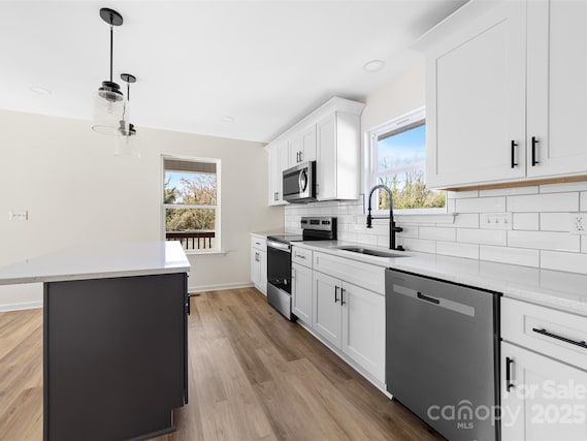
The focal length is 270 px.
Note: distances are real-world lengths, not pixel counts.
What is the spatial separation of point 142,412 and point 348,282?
152cm

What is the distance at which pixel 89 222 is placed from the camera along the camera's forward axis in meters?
3.46

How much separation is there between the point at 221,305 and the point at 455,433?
2826mm

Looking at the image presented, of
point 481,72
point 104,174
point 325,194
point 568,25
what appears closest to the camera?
point 568,25

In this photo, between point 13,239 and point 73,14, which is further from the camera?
point 13,239

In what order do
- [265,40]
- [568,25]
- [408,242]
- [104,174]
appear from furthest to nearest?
[104,174] → [408,242] → [265,40] → [568,25]

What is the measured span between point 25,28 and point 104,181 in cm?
209

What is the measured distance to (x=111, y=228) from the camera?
11.7 ft

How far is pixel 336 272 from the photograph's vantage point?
2224mm

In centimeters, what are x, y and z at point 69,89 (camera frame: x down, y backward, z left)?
(-135, -260, 231)

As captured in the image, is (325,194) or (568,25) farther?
(325,194)

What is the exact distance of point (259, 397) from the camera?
1.76m

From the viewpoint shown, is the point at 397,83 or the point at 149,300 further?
the point at 397,83

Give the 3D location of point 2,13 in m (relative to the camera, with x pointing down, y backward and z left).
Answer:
(-1.35, -1.63, 1.91)

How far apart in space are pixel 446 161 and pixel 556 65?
2.01ft

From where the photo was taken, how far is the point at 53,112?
3157mm

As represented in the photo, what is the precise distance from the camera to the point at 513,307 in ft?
3.75

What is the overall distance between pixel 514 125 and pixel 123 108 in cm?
239

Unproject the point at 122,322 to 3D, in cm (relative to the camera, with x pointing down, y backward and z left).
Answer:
(53, -134, 90)

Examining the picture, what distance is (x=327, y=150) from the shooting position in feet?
9.60

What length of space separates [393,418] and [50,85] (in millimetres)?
4031

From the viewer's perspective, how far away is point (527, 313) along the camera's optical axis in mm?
1100

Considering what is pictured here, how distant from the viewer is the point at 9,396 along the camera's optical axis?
1678 mm
